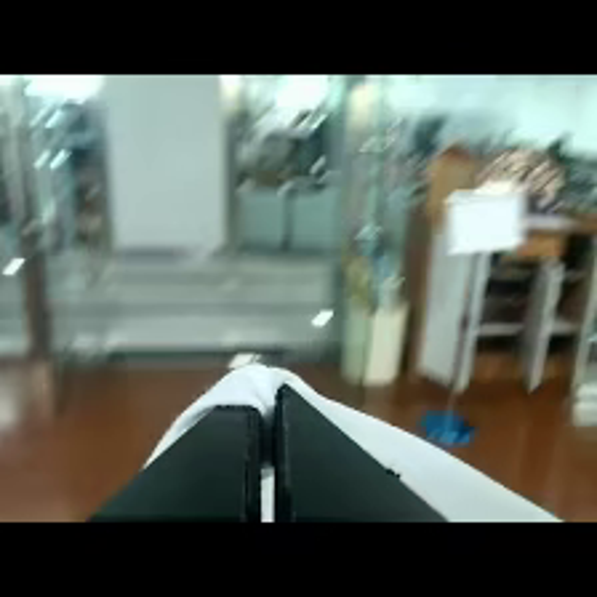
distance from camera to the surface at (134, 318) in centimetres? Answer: 168 cm
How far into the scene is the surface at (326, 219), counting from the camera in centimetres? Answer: 164 cm
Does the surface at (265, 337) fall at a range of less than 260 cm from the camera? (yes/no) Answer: yes
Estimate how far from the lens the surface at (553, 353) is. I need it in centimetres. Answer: 178 cm
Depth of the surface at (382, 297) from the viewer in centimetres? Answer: 166 cm
